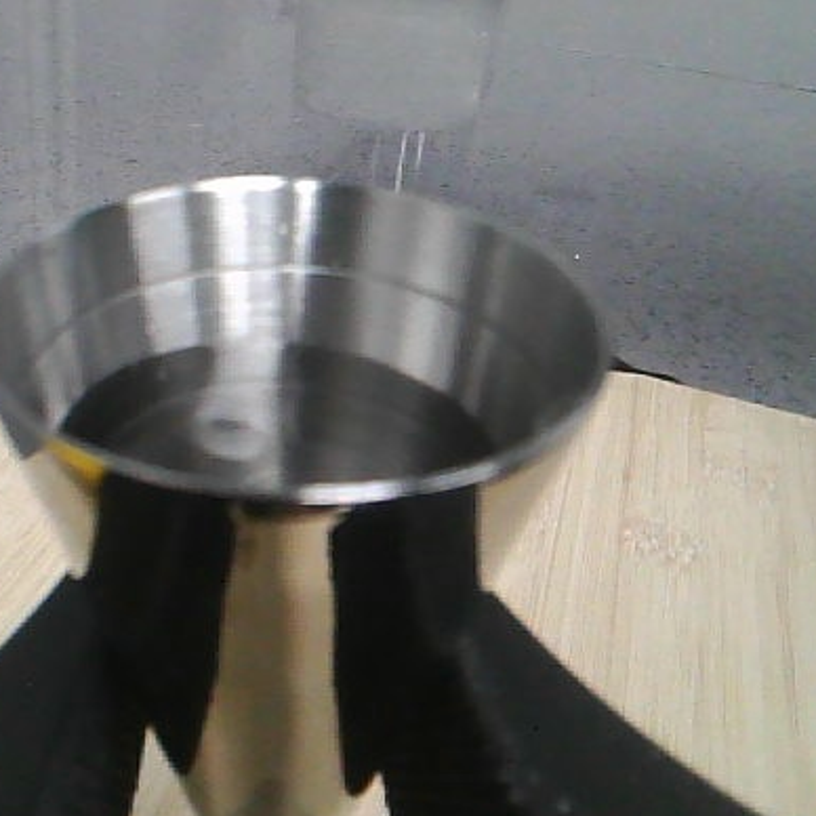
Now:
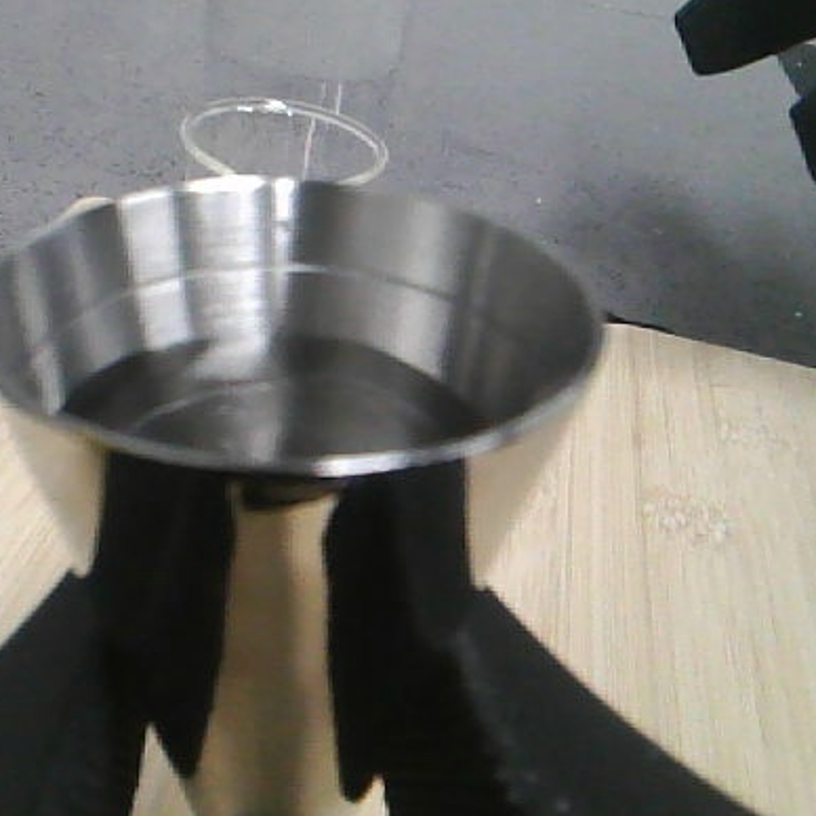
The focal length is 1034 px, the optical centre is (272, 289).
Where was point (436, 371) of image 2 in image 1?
moved
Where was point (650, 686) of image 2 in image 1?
[605, 677]
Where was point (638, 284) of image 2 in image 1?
[659, 336]
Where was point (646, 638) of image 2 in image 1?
[607, 639]
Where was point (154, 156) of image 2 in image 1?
hidden
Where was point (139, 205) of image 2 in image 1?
moved
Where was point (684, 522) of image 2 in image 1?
[657, 546]
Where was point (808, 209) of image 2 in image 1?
out of view
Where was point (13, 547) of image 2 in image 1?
hidden
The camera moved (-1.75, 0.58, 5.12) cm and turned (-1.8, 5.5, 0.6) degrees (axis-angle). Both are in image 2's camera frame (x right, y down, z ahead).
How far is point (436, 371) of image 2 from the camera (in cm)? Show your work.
Match in image 1: it moved, so can't triangulate
Estimated depth ≈ 9.7 cm
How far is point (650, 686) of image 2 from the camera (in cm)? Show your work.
Match in image 1: (605, 677)
Lens distortion: small
Without the rotation = (605, 677) rotated by (1.8, -5.5, -0.6) degrees = (499, 628)
Parallax in x = 499 − 650 = -151 px
Pixels from centre = 499 − 272 = 227 px
Depth = (focal length × move right − pixels from centre × move ahead) ÷ parallax = (1034 × (-1.75) − 227 × 5.12) ÷ (-151) = (-1809.5 − 1162.24) ÷ (-151) = -2971.74 ÷ (-151) = 19.7 cm
